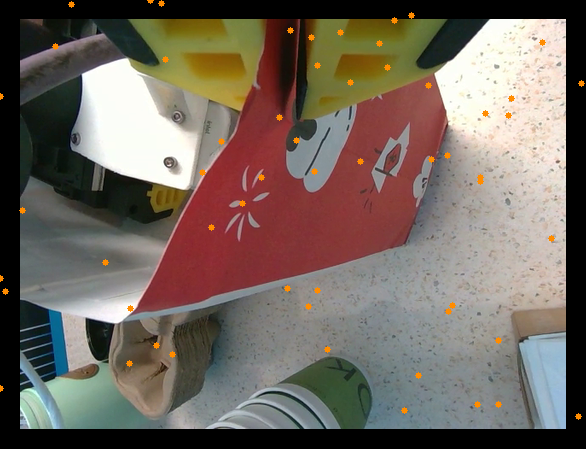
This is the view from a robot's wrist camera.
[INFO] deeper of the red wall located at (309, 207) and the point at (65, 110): The point at (65, 110)
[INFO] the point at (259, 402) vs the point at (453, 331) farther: The point at (453, 331)
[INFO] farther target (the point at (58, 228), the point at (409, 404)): The point at (409, 404)
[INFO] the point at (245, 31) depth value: 2.1 in
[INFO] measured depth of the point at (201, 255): 3.1 in
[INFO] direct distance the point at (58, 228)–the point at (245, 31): 5.9 in
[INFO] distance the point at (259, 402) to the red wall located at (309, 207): 6.7 in
